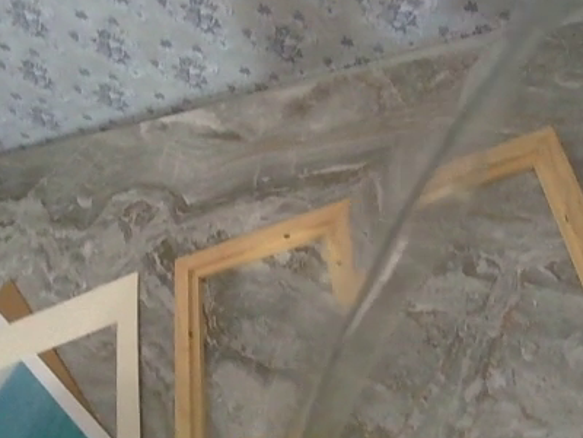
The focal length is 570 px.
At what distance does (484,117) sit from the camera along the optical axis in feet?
1.57

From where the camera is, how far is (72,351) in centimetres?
55.8

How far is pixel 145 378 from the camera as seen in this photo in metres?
0.50

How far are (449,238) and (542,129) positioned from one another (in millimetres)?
112

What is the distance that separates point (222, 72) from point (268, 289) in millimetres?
258

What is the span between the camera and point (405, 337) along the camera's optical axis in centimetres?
41.8

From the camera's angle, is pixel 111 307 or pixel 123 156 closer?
pixel 111 307

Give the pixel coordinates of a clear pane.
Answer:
[407, 228]

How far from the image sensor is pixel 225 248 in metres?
0.53

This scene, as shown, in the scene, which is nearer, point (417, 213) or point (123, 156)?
point (417, 213)

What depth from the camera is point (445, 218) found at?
450mm

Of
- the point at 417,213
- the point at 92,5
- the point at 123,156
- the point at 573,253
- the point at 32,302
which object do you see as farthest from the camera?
the point at 123,156

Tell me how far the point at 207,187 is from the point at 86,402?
240 millimetres

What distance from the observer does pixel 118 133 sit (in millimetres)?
694

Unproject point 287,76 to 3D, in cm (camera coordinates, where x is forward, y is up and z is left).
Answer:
(61.2, 15.0, 0.5)

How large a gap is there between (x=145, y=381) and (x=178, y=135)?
0.28 metres

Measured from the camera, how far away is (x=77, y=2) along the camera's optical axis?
0.55 m

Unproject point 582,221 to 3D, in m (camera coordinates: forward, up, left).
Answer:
(0.404, -0.002, -0.201)
